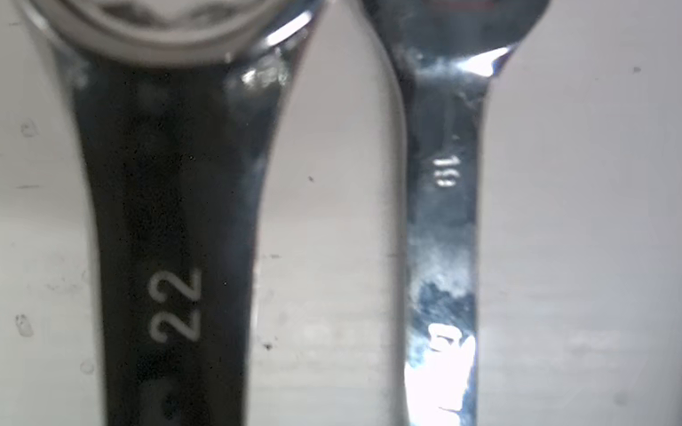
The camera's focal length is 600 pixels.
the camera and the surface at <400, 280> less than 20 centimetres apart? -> Yes.
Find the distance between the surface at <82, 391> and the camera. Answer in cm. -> Close to 13.7 centimetres.
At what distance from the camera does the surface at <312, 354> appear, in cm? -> 14.3 centimetres from the camera.
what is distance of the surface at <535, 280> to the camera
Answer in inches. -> I'd say 5.7 inches.
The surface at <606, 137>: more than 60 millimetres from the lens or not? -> Yes.
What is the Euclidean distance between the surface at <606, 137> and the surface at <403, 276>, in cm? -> Looks like 4.7 centimetres.
